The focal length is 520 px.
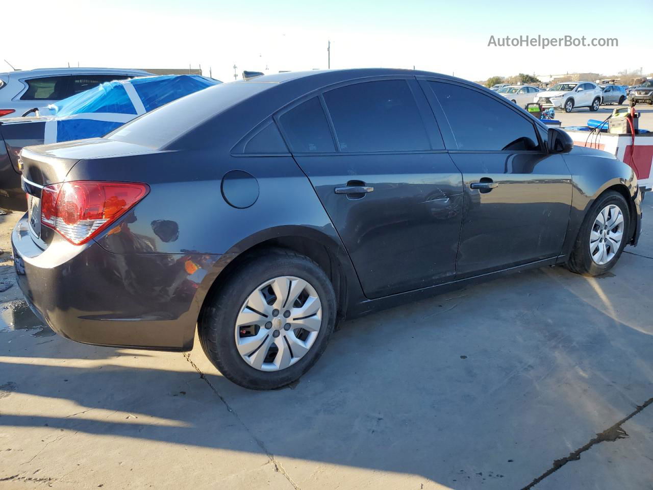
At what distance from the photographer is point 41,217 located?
2.53m

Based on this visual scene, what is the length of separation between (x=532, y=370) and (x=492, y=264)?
0.90 metres

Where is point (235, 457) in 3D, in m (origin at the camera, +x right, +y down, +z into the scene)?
(-0.41, 0.96, 2.37)

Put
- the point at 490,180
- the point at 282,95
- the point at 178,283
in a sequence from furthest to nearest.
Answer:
the point at 490,180 > the point at 282,95 > the point at 178,283

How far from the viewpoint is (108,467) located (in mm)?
2289

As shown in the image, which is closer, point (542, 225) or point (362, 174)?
point (362, 174)

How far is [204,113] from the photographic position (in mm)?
2834

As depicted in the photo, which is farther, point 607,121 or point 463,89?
point 607,121

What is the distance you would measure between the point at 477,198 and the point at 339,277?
111 centimetres

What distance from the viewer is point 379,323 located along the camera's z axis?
369 centimetres

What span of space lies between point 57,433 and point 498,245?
9.57 ft

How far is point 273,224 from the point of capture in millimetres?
2631

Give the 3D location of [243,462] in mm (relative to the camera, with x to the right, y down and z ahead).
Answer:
(-371, 975, 2334)

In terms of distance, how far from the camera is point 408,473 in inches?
89.7

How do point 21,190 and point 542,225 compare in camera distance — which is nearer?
point 542,225

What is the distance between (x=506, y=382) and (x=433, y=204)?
1129 millimetres

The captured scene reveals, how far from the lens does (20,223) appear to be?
300 centimetres

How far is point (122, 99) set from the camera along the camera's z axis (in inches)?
232

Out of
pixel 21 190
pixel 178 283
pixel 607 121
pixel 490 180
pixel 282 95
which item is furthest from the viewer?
pixel 607 121

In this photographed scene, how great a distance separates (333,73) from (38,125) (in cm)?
337

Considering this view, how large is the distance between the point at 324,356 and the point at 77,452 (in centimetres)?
145

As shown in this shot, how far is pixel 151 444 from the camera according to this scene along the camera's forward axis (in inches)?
95.9

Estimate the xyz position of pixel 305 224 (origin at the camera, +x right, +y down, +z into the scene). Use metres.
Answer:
(-0.11, -0.11, 2.75)
